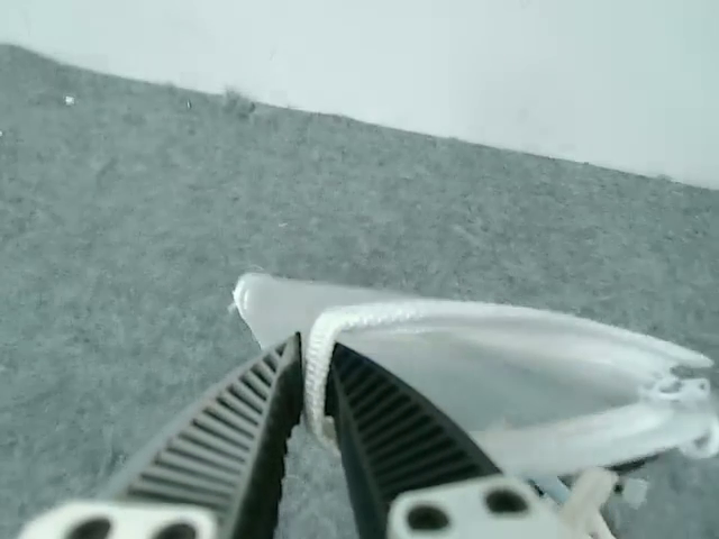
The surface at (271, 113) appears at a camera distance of 17.5 in.
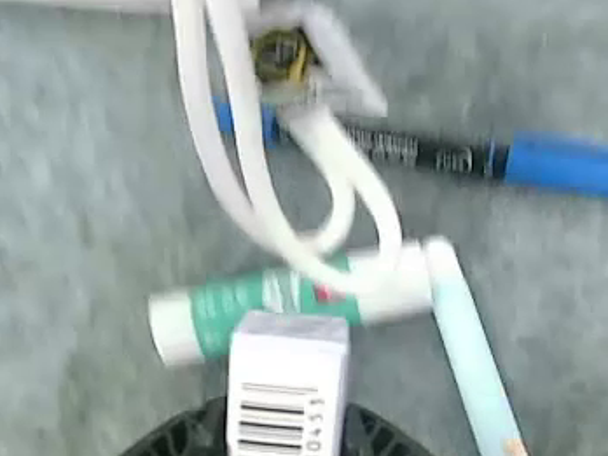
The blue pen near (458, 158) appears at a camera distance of 9.5 in.
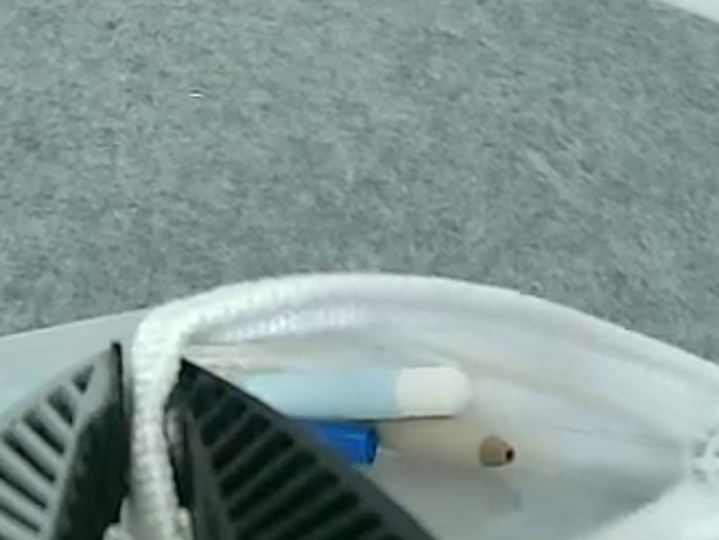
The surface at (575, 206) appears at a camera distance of 14.8 in.
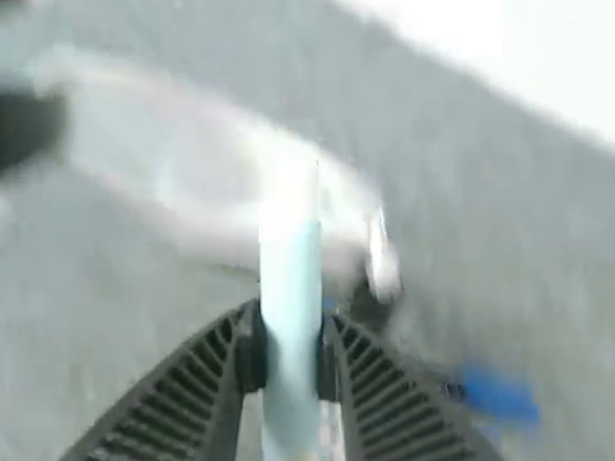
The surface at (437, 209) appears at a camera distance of 15.6 in.
